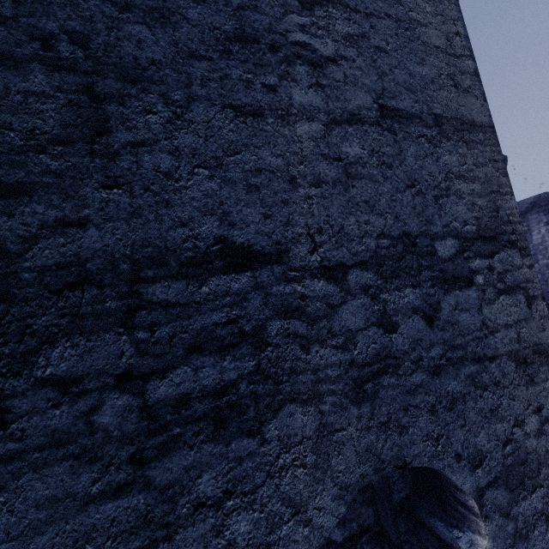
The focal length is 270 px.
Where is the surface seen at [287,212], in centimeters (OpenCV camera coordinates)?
(7, -34, 150)

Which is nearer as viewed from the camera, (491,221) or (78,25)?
(78,25)

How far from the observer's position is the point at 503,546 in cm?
161

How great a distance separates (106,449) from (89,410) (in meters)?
0.16

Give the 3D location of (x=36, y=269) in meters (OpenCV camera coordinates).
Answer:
(-0.94, -0.02, 1.08)

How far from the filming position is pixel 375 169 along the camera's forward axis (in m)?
1.78

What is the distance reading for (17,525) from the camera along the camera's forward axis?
0.94 metres

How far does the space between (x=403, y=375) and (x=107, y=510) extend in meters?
1.51

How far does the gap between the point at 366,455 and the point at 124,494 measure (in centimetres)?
112

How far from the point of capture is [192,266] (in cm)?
128

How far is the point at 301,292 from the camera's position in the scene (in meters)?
1.45

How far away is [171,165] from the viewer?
4.37ft

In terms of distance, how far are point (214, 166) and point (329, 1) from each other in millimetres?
1589

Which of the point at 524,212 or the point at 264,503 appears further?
the point at 524,212

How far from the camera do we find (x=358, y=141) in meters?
1.77

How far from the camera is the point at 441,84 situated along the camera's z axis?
2.17m

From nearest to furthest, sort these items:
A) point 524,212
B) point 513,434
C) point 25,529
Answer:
point 25,529, point 513,434, point 524,212

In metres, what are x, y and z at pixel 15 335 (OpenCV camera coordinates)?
(-0.97, 0.23, 1.02)

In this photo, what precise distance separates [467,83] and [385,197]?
151 cm

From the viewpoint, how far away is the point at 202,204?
1.35 meters

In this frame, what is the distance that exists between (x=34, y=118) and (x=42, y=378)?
42.2 inches

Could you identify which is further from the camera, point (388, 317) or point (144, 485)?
point (388, 317)

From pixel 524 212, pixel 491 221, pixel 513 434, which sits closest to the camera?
pixel 513 434
